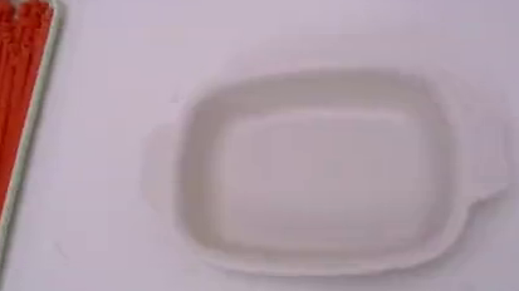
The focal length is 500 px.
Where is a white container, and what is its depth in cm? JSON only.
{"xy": [334, 171], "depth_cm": 35.7}
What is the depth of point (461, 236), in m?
0.32
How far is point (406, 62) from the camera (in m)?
0.38
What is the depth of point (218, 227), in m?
0.36
